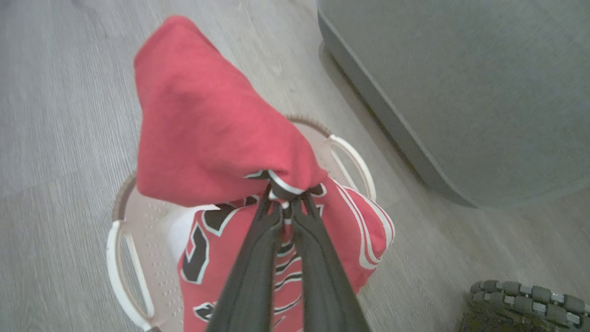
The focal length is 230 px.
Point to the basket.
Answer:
[120,272]

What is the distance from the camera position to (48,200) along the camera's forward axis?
39.1 centimetres

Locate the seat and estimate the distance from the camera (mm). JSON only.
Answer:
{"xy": [461, 83], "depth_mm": 314}

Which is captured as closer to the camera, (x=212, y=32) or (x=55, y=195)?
(x=55, y=195)

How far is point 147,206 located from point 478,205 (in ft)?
1.68

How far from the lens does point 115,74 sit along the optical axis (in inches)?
20.56

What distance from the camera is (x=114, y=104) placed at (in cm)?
49.0

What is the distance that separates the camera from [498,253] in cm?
48.4

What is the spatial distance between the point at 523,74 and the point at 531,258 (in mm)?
488

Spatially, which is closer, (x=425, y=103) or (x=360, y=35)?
(x=425, y=103)

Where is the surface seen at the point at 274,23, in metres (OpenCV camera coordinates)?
(-0.058, -0.413, 0.683)

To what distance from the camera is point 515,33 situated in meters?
0.26

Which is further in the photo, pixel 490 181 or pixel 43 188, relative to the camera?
pixel 43 188

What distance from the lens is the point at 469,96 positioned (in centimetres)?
31.1

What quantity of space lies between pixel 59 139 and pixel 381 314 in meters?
0.71

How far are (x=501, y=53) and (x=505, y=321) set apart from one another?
39.9 centimetres

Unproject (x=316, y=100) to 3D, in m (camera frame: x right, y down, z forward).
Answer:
(0.061, -0.150, 0.584)

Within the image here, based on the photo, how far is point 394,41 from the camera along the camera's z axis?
37.8 centimetres

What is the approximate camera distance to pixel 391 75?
0.41 meters

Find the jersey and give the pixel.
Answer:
(207, 134)
